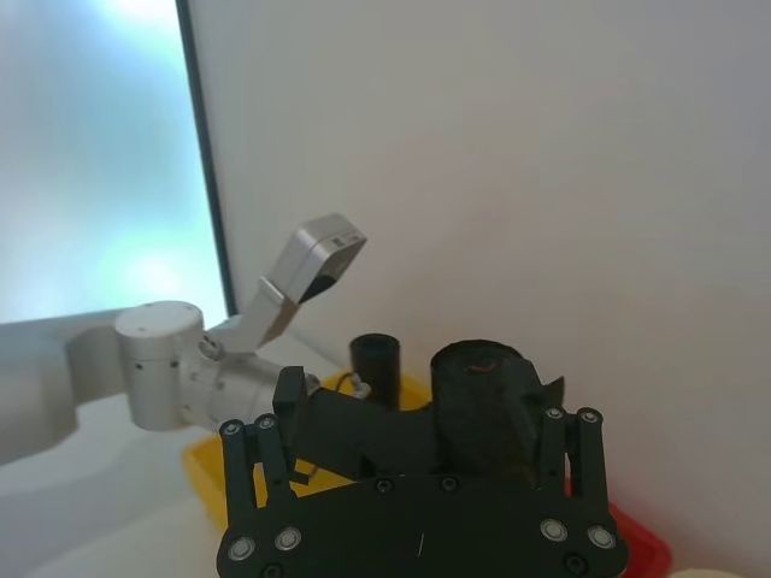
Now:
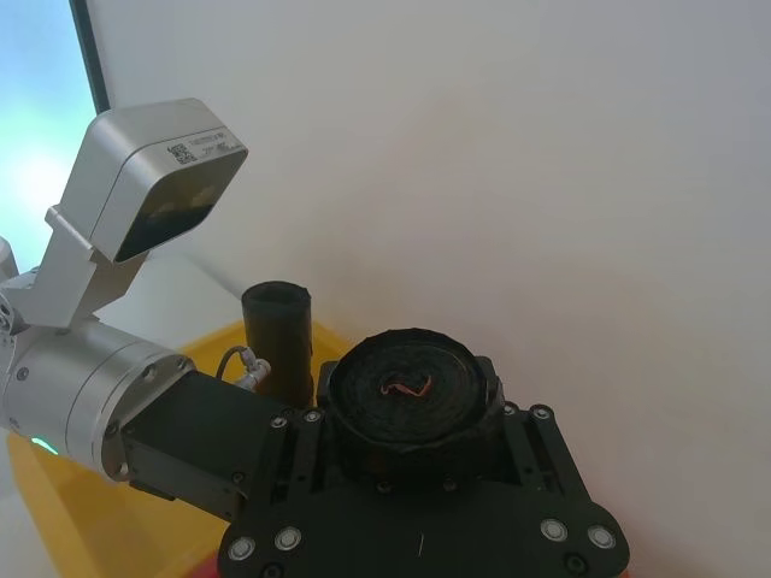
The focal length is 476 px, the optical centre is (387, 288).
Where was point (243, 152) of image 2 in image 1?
[364, 240]
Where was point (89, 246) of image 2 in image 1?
[282, 296]
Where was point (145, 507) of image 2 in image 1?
hidden
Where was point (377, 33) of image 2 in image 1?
[435, 148]
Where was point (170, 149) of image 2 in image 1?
[333, 240]
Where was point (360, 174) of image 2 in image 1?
[427, 247]
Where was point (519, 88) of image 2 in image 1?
[539, 180]
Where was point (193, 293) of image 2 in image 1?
[289, 354]
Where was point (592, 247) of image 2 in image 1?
[605, 286]
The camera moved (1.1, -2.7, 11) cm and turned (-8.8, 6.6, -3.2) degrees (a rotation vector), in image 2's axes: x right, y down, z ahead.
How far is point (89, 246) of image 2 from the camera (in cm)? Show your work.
In image 1: (282, 296)
Lens distortion: small
Corrected for the turn = (282, 296) rotated by (8.8, -6.6, 3.2) degrees = (223, 214)
Shift in x = 223 − 89 = 134 px
Pixels from centre = 223 − 387 = -164 px
Depth = (focal length × move right − pixels from centre × move ahead) ÷ shift = (476 × 1.1 − (-164) × 11) ÷ 134 = (523.6 − (-1804)) ÷ 134 = 2327.6 ÷ 134 = 17.4 cm
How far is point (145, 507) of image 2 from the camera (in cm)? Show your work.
In image 1: hidden, so can't triangulate
Depth ≈ 35.9 cm
